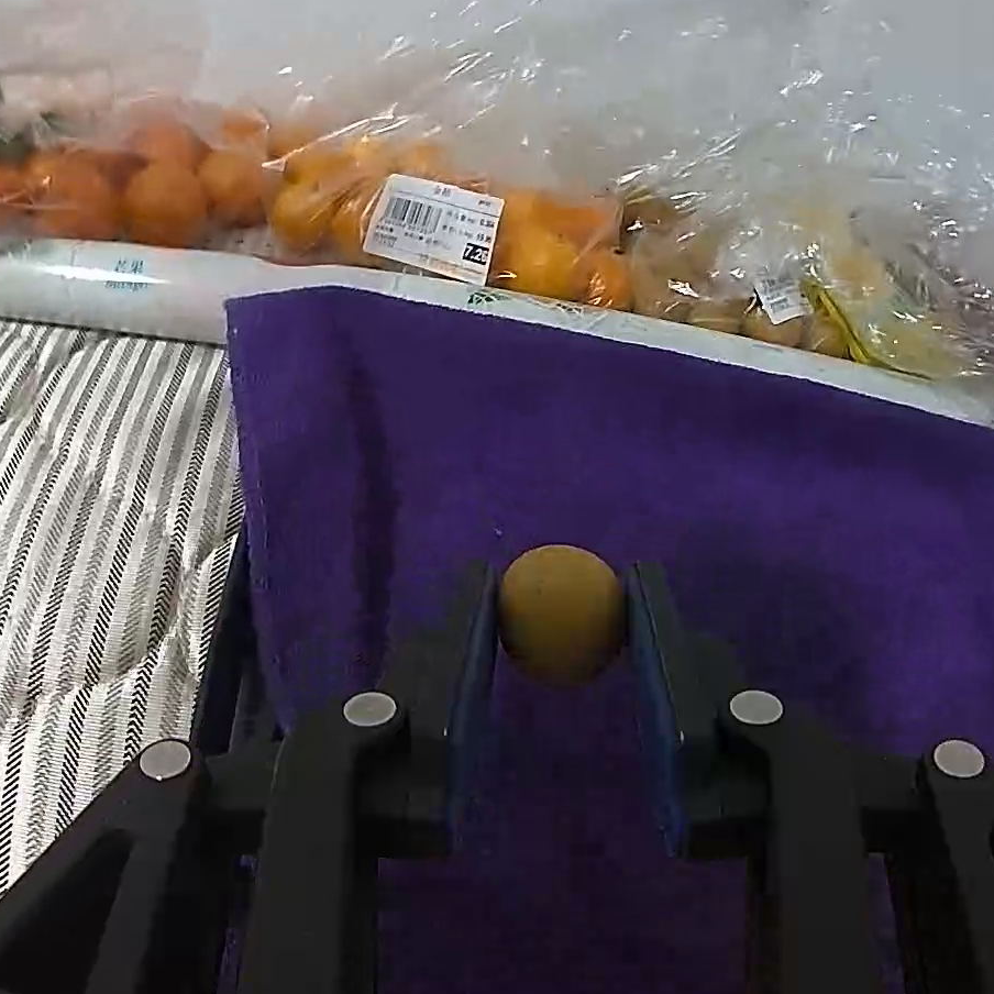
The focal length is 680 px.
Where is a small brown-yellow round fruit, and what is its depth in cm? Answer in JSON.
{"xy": [560, 599], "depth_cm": 10.8}
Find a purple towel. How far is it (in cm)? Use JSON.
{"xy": [902, 570], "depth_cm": 22.8}
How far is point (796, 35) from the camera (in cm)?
29.9
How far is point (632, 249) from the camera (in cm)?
30.1
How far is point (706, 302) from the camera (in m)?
0.285
